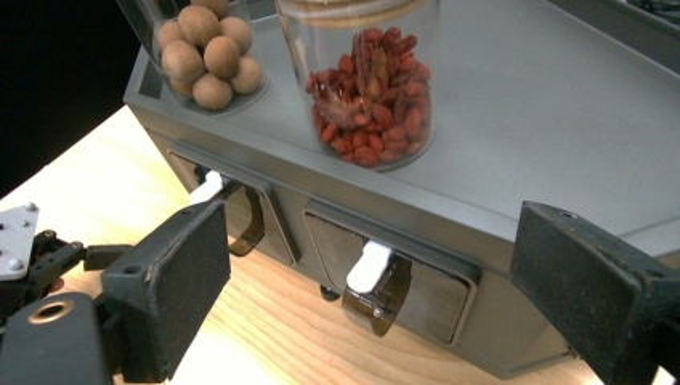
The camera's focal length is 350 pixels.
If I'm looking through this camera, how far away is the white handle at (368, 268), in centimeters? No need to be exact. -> Around 15 centimeters.
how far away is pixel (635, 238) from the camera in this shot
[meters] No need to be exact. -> 0.11 meters, roughly.
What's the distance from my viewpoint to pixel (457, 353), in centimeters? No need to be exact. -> The camera is 21 centimeters from pixel (457, 353).
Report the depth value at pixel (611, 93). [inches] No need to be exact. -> Pixel (611, 93) sits about 7 inches away.
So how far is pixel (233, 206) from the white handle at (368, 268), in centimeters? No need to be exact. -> I'd say 10 centimeters.
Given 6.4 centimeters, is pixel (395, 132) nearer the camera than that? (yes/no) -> no
